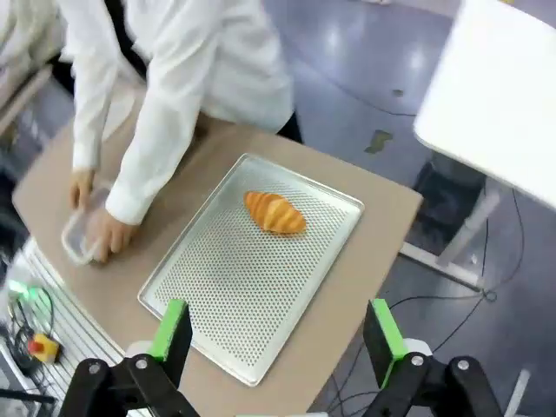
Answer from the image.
Distance (pixel (527, 210), the golden croissant at (274, 213)) (centimetres): 163.8
shallower of the perforated metal tray at (227, 296) and pixel (231, 165): perforated metal tray at (227, 296)
the golden croissant at (274, 213) range from camera (centimetres): 59.7
pixel (511, 382) depth (centimetres): 102.4
camera distance pixel (16, 312) minus pixel (76, 27) (centimetres): 18.6
